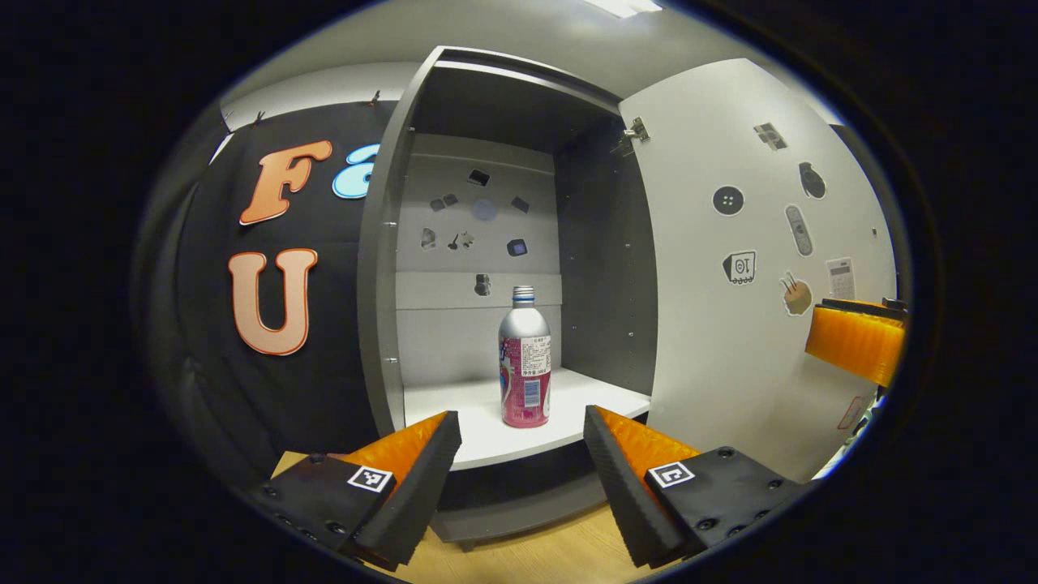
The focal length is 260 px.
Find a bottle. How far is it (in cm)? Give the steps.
Position in the image: (524, 335)
Endpoints: (499, 357), (550, 356)
Size in the image = √((550 − 499)² + (357 − 356)²) = 51 px
Actual size ≈ 5.9 cm
Depth = focal length × actual size ÷ size in the image = 260 × 5.9 ÷ 51 = 30.1 cm
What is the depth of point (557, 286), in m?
0.573
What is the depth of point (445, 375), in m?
0.478
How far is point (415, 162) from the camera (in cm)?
46.3
